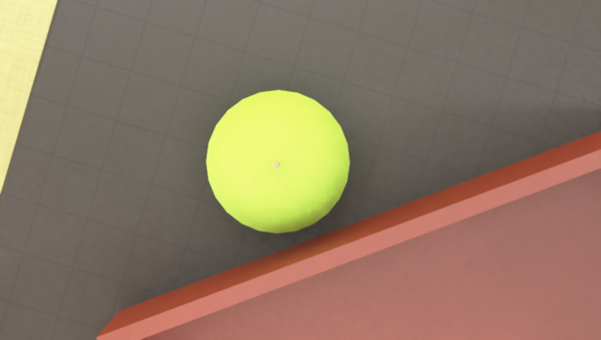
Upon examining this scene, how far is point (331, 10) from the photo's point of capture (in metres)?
0.633

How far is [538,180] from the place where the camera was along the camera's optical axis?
1.841 ft

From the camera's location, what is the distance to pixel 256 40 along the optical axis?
0.634 meters

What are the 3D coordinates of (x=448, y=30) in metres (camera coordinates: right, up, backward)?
(0.067, 0.062, -0.633)

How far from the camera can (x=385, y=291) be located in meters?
0.636

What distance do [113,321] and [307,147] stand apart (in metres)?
0.113

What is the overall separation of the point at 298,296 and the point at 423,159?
0.273 ft

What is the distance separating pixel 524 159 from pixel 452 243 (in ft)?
0.163

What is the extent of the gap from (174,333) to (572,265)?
181 millimetres

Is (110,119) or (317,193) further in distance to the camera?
(110,119)

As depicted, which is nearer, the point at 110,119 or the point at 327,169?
the point at 327,169

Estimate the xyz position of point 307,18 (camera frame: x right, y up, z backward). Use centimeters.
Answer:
(0.3, 6.8, -63.3)

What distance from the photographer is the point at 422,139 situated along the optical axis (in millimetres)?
636

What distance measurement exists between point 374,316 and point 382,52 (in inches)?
4.68

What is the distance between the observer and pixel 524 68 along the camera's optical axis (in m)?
0.634

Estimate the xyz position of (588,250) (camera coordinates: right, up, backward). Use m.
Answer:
(0.129, -0.036, -0.635)

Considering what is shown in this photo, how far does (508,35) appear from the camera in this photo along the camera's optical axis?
0.633 metres

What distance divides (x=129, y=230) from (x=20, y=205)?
50 mm

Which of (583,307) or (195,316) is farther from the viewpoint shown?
(583,307)

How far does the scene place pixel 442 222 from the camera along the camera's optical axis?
0.562 meters

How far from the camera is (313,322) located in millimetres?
636
